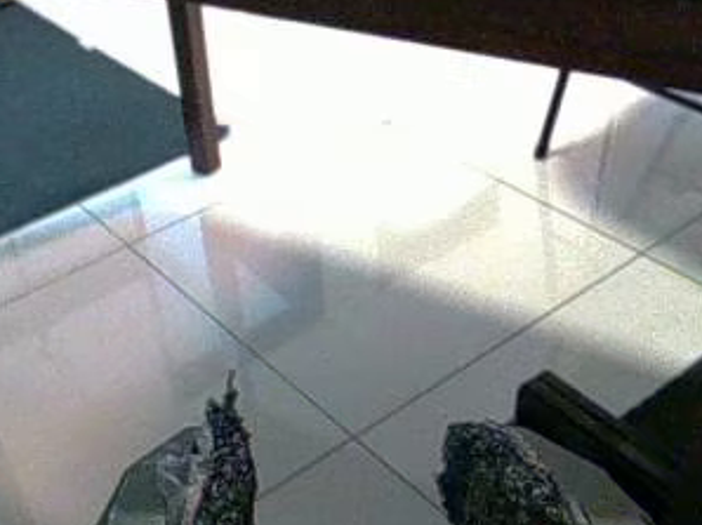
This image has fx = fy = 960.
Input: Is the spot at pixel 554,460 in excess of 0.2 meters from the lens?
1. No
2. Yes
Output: 1. No
